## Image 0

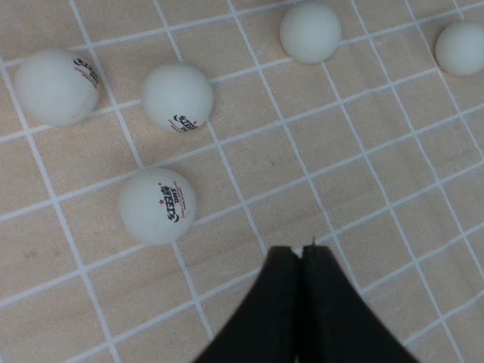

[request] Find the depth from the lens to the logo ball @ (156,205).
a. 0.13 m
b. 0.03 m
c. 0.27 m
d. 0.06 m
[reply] c.
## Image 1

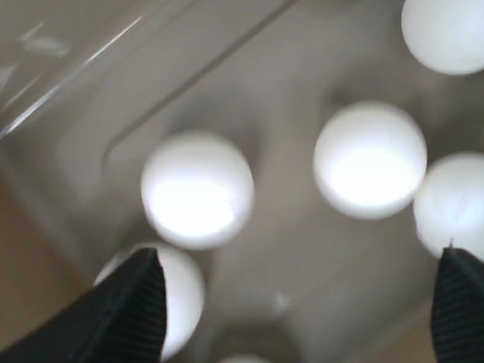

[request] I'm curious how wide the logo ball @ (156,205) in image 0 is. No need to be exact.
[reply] 0.04 m
